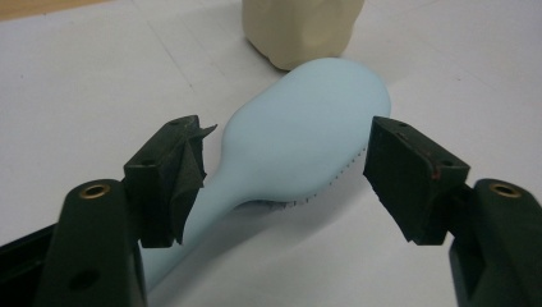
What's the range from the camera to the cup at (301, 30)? 20cm
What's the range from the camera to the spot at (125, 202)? 7cm
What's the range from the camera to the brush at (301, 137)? 16cm
